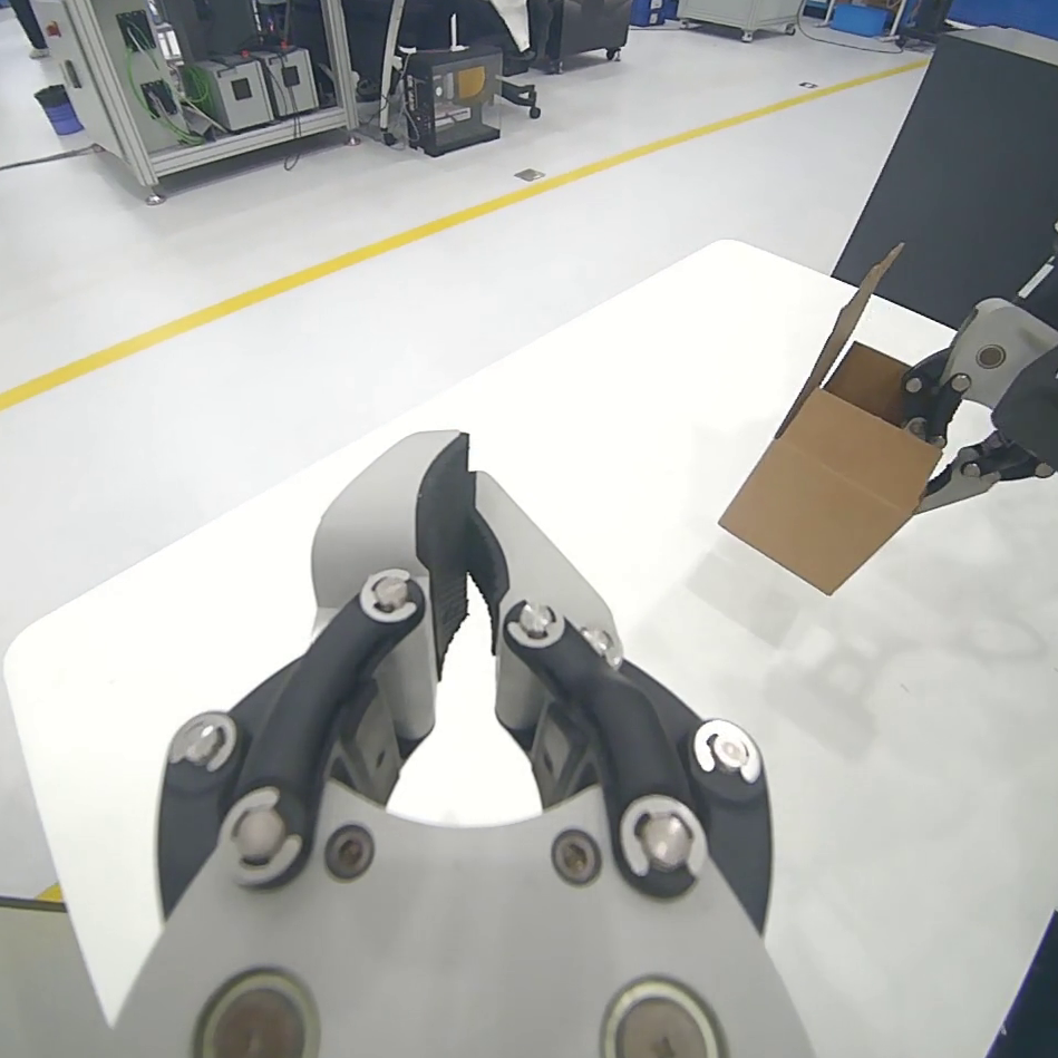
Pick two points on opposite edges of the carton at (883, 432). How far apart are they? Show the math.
True span ≈ 7.4 cm
Endpoints: (805, 387), (936, 463)
Span in the image = √((936 - 805)² + (463 - 387)²) = 151 px
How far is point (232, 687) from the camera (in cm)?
37.8
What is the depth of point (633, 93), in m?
3.542
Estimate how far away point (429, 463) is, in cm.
11.0
